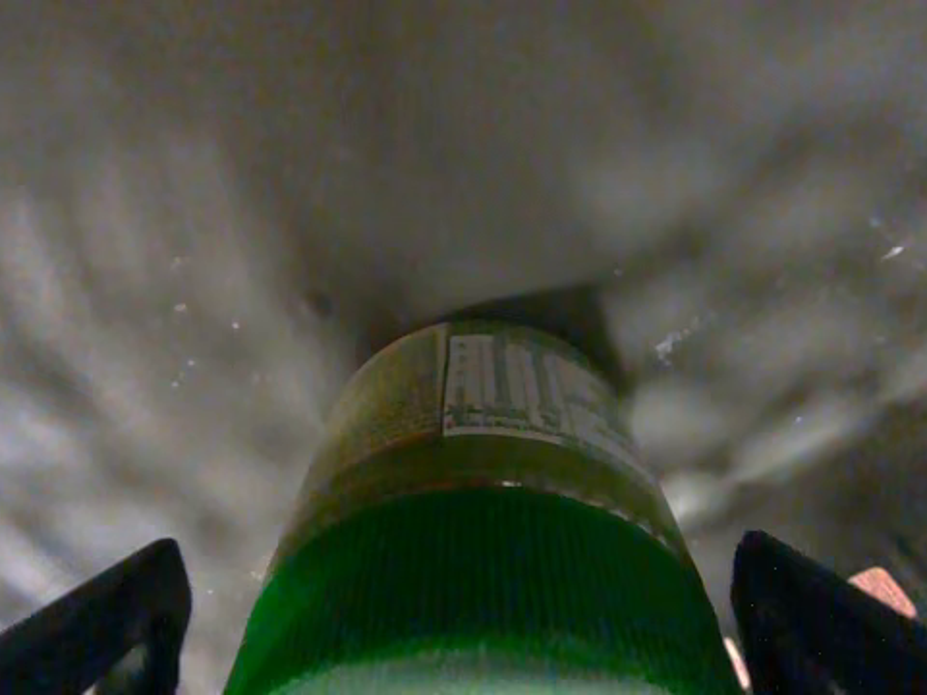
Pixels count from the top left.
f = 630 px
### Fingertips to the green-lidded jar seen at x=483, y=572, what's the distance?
0.027 metres

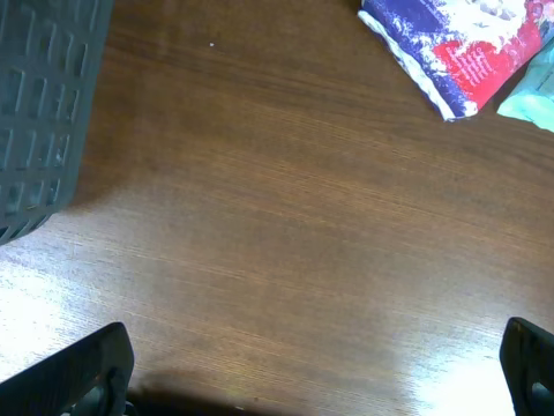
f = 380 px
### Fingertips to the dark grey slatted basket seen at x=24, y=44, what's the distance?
0.261 metres

